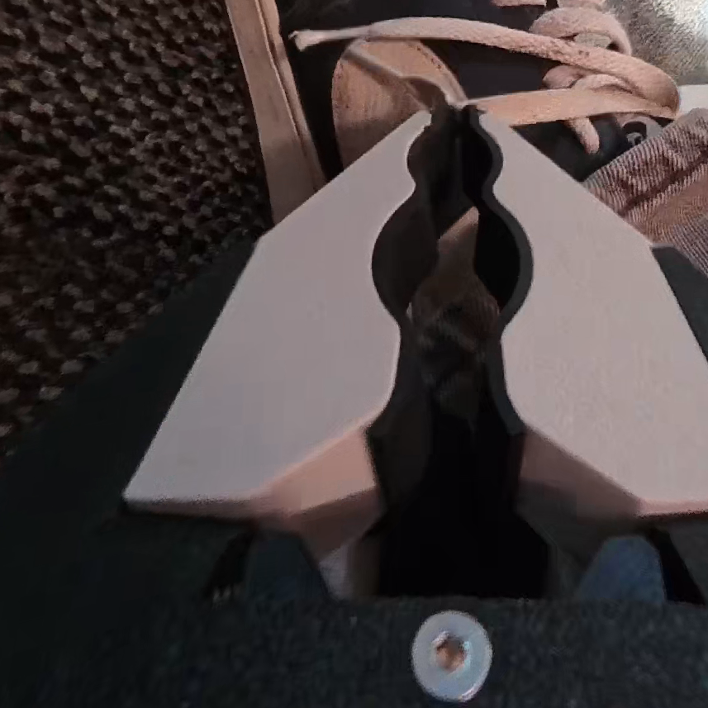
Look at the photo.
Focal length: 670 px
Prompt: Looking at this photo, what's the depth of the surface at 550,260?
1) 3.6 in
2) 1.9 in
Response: 1)

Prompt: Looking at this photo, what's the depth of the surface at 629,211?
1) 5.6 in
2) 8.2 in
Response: 1)

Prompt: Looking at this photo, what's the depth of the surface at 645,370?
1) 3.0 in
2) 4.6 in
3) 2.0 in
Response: 1)

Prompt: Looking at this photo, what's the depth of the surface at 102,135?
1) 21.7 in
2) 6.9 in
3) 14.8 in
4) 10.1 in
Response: 2)

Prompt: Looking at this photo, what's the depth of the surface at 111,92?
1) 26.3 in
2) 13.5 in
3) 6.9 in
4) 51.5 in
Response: 3)

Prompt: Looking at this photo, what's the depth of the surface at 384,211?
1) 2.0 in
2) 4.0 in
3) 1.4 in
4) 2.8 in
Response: 2)

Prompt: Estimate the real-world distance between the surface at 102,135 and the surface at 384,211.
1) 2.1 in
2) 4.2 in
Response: 2)

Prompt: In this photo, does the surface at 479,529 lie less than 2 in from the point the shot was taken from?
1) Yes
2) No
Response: 2)

